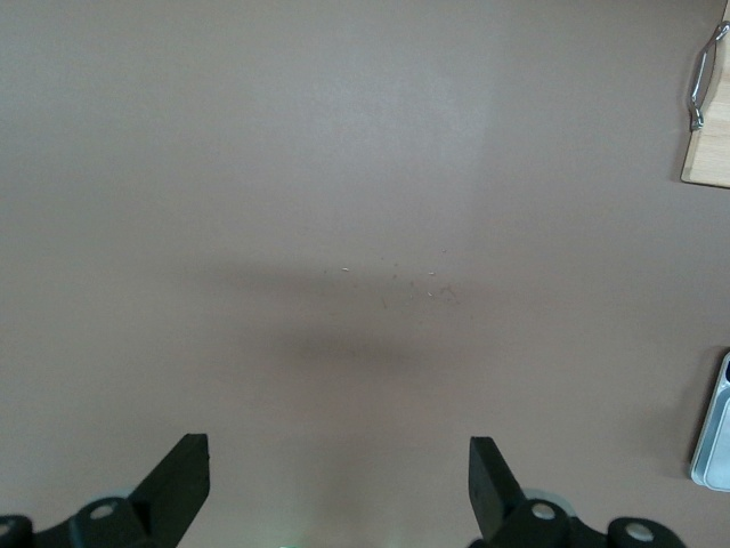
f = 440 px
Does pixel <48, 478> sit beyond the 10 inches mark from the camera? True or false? True
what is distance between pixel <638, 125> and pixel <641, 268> 7.1 inches
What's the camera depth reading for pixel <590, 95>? 20.6 inches
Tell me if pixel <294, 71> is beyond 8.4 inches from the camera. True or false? True
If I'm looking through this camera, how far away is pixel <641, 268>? 22.3 inches
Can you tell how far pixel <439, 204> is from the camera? 21.7 inches
